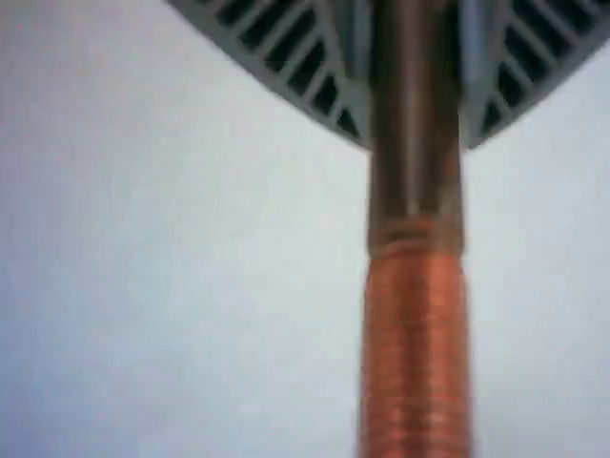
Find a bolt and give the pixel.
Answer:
(415,316)

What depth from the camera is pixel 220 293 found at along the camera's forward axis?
0.722 feet

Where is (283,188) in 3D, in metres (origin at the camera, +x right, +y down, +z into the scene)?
(-0.009, -0.018, 0.192)

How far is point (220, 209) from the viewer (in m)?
0.20

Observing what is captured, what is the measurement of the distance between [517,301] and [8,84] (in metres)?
0.25

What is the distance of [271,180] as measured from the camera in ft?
0.62

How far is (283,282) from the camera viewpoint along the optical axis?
0.22 m

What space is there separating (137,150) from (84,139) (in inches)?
0.87

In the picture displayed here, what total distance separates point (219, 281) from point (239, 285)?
0.033 feet

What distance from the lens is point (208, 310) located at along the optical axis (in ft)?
0.74

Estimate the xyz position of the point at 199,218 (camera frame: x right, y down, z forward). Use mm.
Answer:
(-49, -5, 200)

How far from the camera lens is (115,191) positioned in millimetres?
194

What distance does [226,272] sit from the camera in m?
0.21

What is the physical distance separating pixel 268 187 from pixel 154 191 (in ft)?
0.17

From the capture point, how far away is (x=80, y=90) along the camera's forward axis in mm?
173
